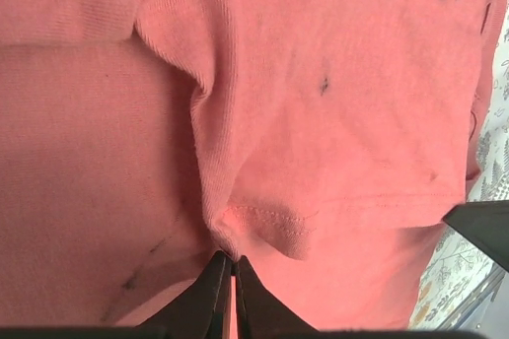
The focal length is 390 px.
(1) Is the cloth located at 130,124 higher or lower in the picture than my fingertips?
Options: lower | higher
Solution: higher
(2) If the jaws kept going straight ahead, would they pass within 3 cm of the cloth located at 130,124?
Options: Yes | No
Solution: No
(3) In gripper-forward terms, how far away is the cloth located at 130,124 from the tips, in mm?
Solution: 9 mm
